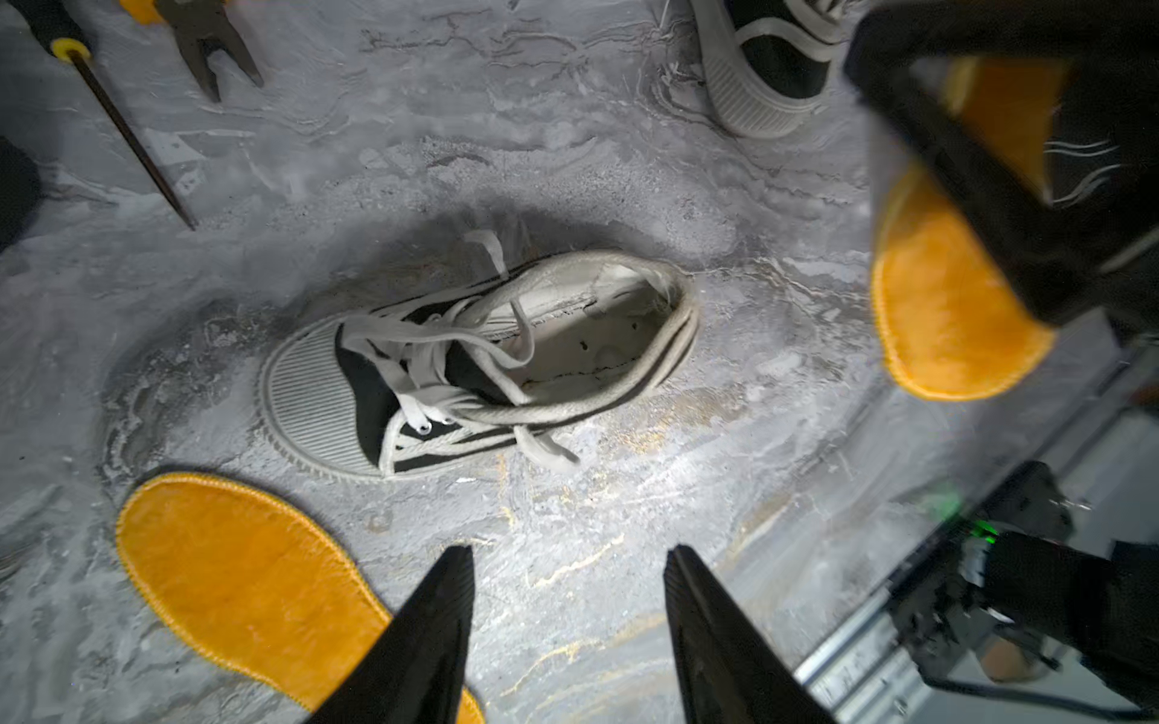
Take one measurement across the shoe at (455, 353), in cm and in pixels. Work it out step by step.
Physical size ≈ 21.3 cm
Opposite edges: (264, 364), (693, 341)
Apparent size = √((693 − 264)² + (364 − 341)²) = 430 px
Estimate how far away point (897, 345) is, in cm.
16.7
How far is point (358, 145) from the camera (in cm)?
24.3
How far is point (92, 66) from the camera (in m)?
0.215
